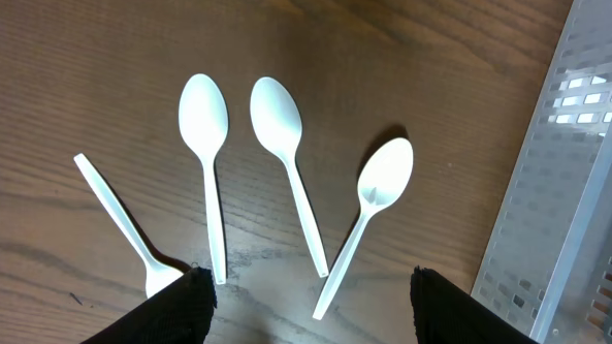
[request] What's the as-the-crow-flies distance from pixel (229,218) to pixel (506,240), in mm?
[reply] roughly 225 millimetres
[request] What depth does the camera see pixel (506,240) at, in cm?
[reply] 26.8 centimetres, roughly.
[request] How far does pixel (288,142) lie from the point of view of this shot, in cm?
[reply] Roughly 26.4 centimetres from the viewpoint.
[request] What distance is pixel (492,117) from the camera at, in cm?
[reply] 27.5 centimetres or so.
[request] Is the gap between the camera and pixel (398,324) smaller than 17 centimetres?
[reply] No.
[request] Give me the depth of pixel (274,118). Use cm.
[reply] Roughly 26.0 centimetres from the viewpoint.
